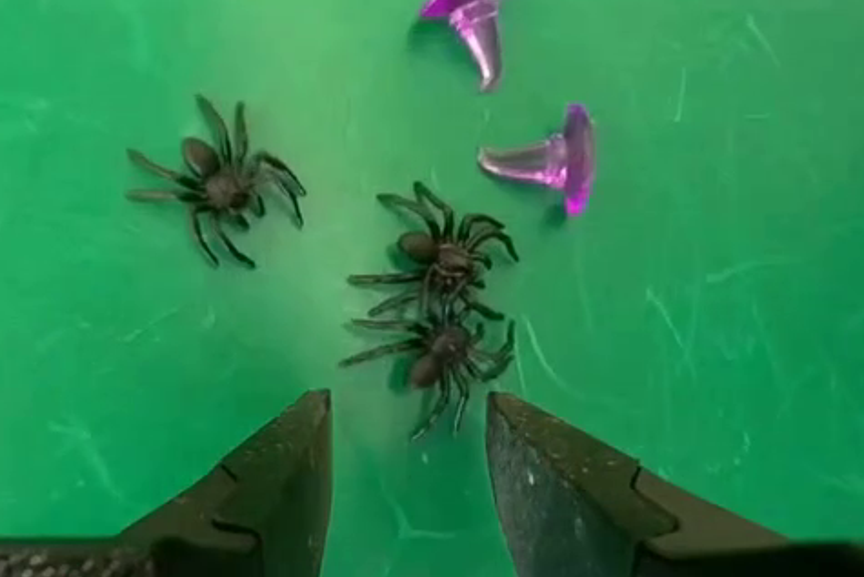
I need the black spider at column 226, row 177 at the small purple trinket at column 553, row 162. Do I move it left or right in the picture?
right
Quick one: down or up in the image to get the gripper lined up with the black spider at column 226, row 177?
up
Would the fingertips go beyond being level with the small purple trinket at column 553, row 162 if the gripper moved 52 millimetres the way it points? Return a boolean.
true
